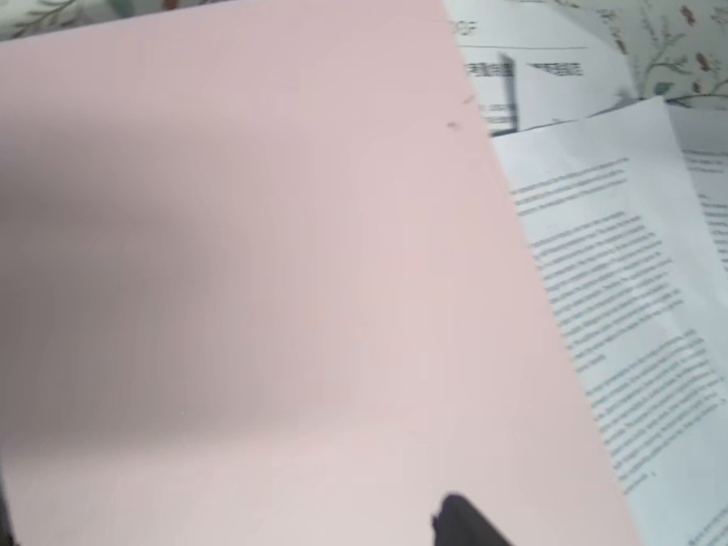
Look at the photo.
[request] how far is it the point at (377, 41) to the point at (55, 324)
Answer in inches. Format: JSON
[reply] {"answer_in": 6.1}
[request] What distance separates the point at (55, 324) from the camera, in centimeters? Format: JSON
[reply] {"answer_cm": 16.2}
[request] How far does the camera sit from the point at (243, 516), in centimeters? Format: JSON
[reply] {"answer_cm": 17.9}
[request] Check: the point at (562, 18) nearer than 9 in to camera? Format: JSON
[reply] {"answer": false}
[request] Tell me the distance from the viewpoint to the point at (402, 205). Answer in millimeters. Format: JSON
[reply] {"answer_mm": 211}
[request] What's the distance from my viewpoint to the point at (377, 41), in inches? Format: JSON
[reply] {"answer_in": 8.5}
